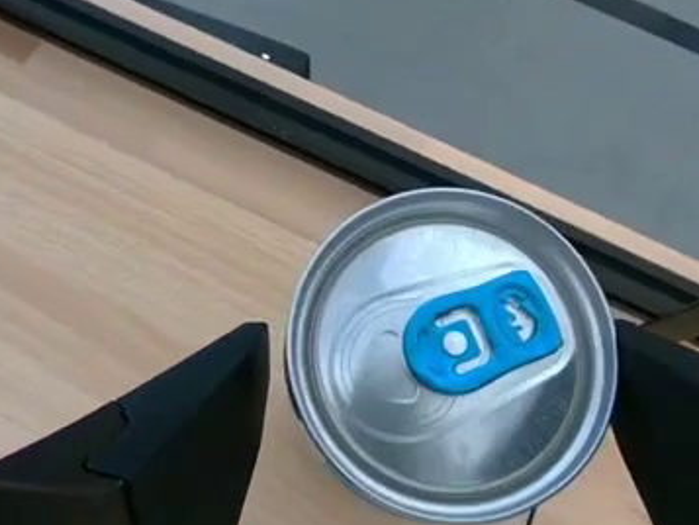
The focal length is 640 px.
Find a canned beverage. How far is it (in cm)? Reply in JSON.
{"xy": [453, 341], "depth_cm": 10.0}
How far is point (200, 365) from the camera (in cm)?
8.6
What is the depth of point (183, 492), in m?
0.07
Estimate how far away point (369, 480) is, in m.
0.09
